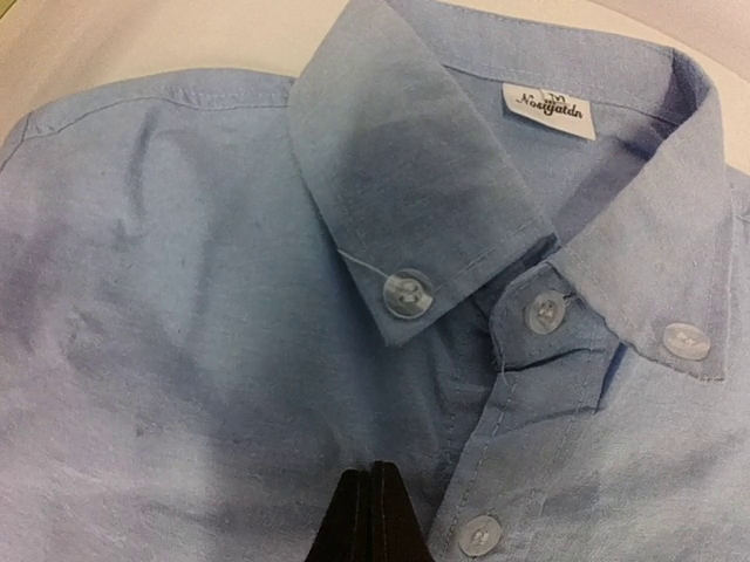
wrist camera vertical offset from the gripper's centerline to the shirt at [176, 293]
Report lengths in centimeters. Tell me briefly.
Answer:
I'd say 3.9 centimetres up.
In this wrist-cam shot, is the shirt at [176, 293] right of the fingers? Write 1 for yes and 0 for no.
Answer:
0
